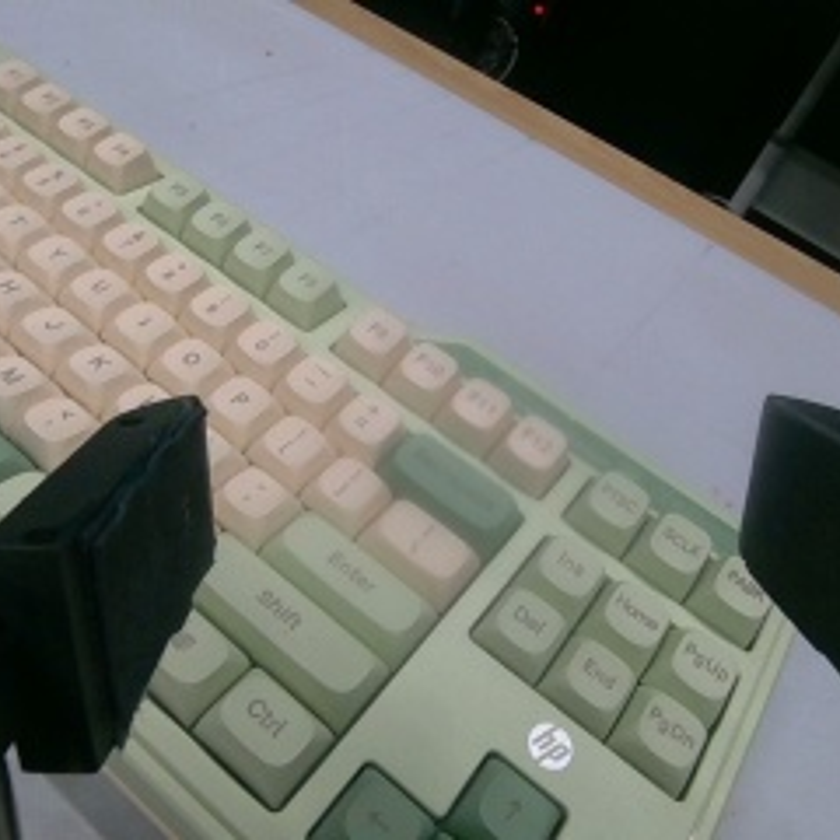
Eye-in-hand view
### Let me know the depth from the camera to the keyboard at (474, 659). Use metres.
Roughly 0.175 m.

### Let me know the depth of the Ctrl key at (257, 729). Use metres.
Roughly 0.148 m.

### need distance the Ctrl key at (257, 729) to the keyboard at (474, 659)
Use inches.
About 2.0 in.

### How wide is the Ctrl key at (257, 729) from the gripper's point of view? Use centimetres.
Roughly 2.2 cm.

